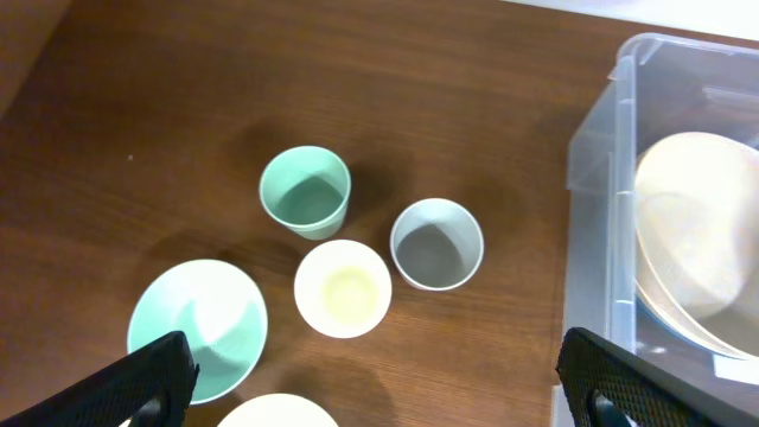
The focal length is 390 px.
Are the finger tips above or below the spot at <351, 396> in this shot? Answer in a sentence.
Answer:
In the shot, the finger tips are above the spot at <351, 396>.
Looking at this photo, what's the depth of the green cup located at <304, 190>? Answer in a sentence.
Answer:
The camera is 40.7 cm from the green cup located at <304, 190>.
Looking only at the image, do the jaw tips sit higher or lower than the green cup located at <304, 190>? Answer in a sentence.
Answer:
In the image, the jaw tips appear lower than the green cup located at <304, 190>.
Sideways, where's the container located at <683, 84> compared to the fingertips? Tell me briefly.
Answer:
27.6 cm right, approximately.
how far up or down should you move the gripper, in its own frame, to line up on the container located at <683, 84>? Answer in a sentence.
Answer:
In the gripper frame, the vertical correction needed to align with the container located at <683, 84> is 2.6 cm up.
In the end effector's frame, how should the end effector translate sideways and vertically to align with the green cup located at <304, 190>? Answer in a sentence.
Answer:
To center the green cup located at <304, 190> on the tool axis, the gripper moves 8.0 cm left and 8.4 cm down.
